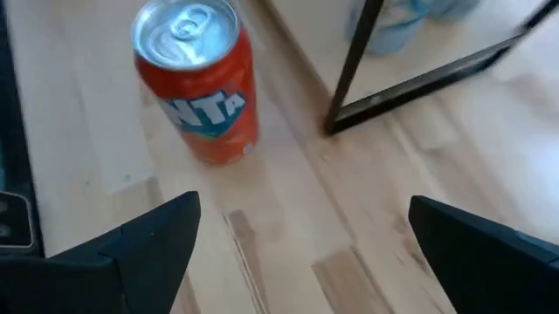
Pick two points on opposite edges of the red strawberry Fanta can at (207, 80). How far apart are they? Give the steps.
True span ≈ 5.9 cm
Endpoints: (147, 86), (253, 76)
Apparent span = √((253 − 147)² + (86 − 76)²) = 106 px
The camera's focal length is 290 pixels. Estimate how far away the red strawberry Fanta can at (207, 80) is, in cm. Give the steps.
Depth = focal length × true span / apparent span = 290 × 5.9 / 106 = 16.1 cm
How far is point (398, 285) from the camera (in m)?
0.22
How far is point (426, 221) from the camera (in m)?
0.10
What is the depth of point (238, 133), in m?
0.21
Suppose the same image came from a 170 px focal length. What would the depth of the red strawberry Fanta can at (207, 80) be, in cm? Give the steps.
Depth = focal length × true span / apparent span = 170 × 5.9 / 106 = 9.5 cm
